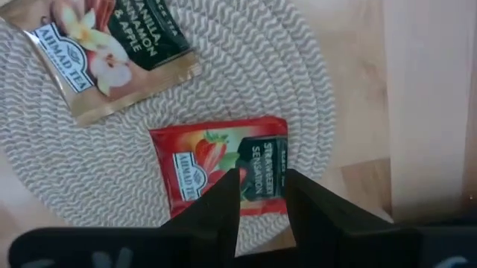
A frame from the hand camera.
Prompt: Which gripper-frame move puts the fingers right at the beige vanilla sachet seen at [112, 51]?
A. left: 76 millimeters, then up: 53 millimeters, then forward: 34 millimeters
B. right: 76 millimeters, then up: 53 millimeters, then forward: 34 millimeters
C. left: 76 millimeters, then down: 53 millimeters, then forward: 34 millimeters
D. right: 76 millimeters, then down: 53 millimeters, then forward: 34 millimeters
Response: A

